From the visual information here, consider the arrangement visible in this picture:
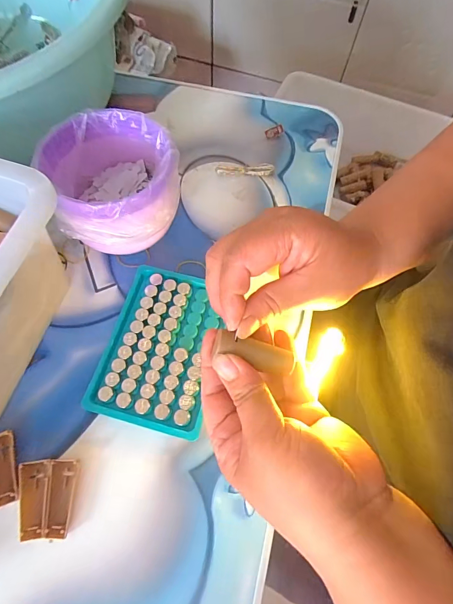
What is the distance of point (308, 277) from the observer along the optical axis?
21.4cm

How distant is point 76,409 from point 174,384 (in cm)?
8.0

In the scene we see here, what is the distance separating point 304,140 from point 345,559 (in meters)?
0.396

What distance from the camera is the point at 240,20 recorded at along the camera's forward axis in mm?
939

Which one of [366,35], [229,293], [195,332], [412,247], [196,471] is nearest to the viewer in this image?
[229,293]

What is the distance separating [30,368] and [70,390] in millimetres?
42

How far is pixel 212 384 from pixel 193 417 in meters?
0.064

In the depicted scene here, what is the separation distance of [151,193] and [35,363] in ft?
0.567

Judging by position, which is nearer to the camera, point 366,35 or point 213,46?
point 366,35

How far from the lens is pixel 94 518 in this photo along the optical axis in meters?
0.259

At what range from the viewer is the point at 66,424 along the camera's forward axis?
27.9cm

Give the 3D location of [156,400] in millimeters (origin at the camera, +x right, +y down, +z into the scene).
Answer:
(-55, 77, 282)

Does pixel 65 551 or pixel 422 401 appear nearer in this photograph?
pixel 422 401

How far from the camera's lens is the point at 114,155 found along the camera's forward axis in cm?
33.9

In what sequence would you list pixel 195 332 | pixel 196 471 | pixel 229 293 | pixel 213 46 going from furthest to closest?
pixel 213 46 > pixel 195 332 > pixel 196 471 > pixel 229 293

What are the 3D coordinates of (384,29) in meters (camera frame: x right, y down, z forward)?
(0.380, -0.658, 0.855)

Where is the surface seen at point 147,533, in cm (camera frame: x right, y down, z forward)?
(-5.6, 16.3, 25.5)

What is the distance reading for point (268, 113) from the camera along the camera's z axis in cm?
43.7

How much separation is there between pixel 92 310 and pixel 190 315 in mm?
91

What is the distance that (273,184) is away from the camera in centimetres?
38.7

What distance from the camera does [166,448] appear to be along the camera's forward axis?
27.6 cm

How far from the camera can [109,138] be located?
0.322 meters

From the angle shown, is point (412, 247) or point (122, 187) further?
point (122, 187)
